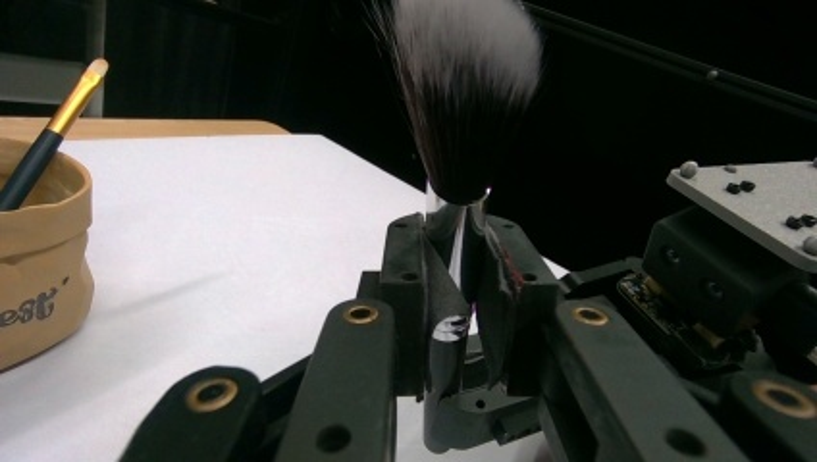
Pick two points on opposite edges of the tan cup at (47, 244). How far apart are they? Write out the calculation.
Actual size: about 8.0 cm
Edges: (47, 168), (47, 347)
Size in the image = 347 - 168 = 179 px
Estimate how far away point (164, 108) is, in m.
2.026
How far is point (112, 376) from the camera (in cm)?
18.9
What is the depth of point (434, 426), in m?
0.132
